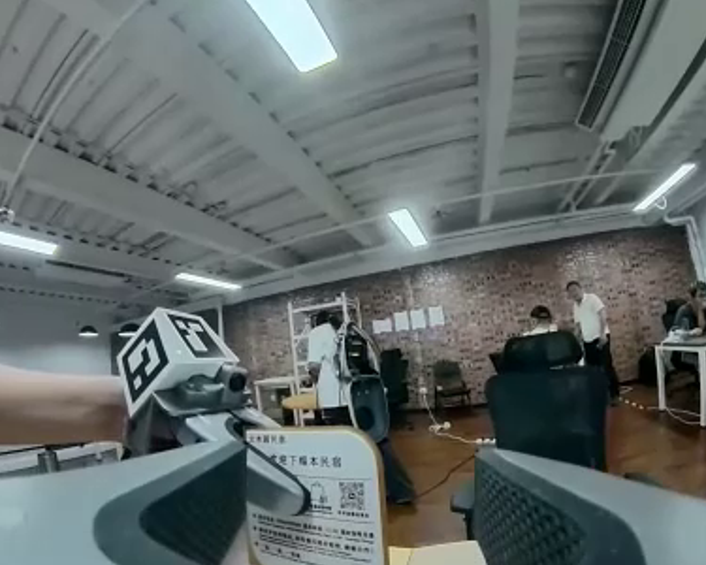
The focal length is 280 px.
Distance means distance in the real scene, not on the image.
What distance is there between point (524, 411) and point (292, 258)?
174.07 inches

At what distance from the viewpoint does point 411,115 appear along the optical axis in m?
2.137

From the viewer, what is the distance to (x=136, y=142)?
189.6 cm

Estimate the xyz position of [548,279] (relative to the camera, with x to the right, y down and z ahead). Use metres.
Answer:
(2.772, -0.084, 3.565)

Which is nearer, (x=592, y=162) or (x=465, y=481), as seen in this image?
(x=465, y=481)

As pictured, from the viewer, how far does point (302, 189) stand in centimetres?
254.2

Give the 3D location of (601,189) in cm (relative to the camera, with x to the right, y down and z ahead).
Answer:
(306.8, -123.2, 280.7)

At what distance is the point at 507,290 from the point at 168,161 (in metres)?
4.317

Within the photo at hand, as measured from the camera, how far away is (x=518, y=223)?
3.450 meters

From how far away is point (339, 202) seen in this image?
3.223 m

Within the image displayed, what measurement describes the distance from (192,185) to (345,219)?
1.726m

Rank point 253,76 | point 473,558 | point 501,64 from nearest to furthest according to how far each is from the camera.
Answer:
1. point 473,558
2. point 501,64
3. point 253,76

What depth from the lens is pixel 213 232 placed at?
10.867 feet

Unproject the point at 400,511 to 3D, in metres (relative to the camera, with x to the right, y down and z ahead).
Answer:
(0.307, 1.498, 1.514)

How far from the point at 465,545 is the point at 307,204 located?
3429mm

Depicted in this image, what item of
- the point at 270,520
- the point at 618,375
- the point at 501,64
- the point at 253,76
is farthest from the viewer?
the point at 618,375

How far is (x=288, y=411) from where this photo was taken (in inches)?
167.80

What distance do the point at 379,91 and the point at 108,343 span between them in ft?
23.849

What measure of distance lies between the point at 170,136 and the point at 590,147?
398.4 cm

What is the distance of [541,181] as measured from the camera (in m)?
2.985

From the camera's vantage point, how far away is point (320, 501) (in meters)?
0.146

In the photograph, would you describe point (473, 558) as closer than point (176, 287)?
Yes

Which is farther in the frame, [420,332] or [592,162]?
[420,332]
